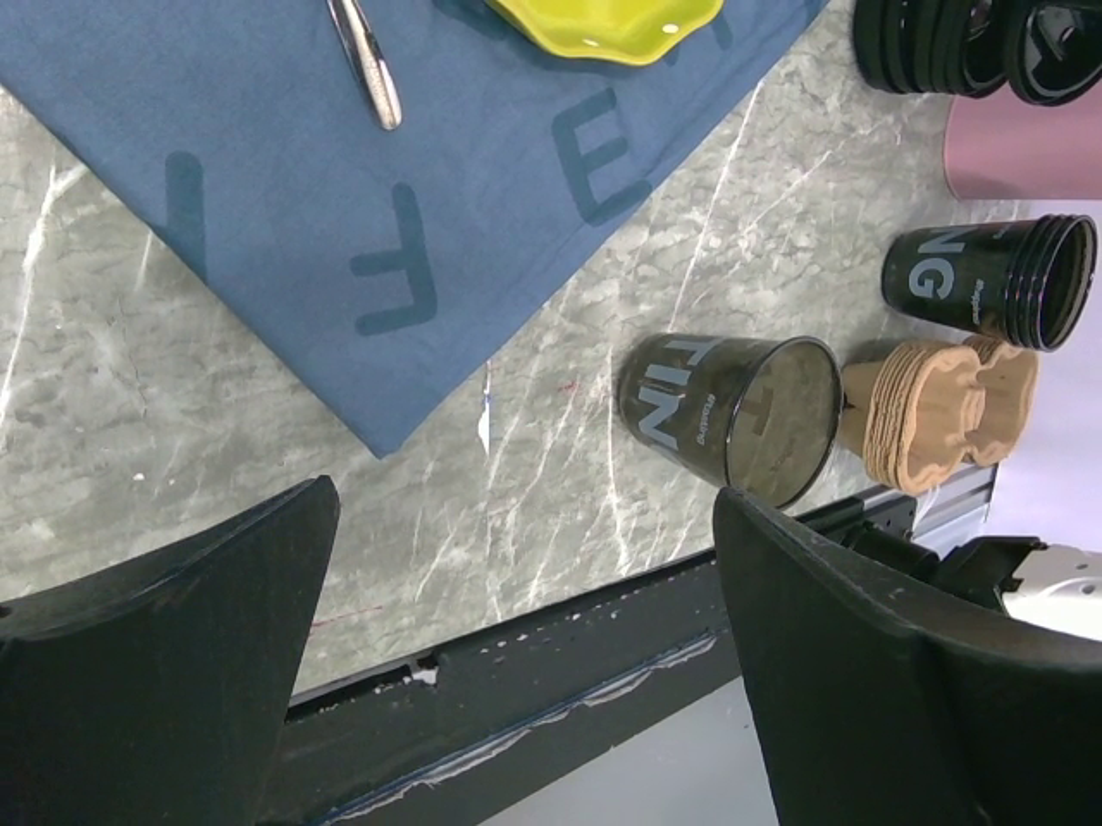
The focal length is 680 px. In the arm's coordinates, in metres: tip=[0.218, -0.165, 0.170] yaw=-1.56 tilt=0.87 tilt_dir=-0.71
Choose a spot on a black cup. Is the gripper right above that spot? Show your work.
Black cup: pixel (713, 425)
Where the gripper would land: (303, 379)
Gap right in the picture ~ 0.160 m
Gap up in the picture ~ -0.029 m
Picture right, in the arm's axes = (cos(yaw), sin(yaw)) = (cos(-1.56), sin(-1.56)) = (0.011, -1.000)
Picture up, in the arm's axes = (-sin(yaw), cos(yaw)) = (1.000, 0.011)
Move = gap right * picture right + gap up * picture up = 0.160 * (0.011, -1.000) + (-0.029) * (1.000, 0.011) = (-0.027, -0.160) m
Goal = tip + move = (0.218, -0.165) + (-0.027, -0.160) = (0.191, -0.325) m
Length of the move = sqrt((-0.027)**2 + (-0.160)**2) = 0.162 m
Lined up (within 0.02 m)? 0.162 >= 0.02, so no
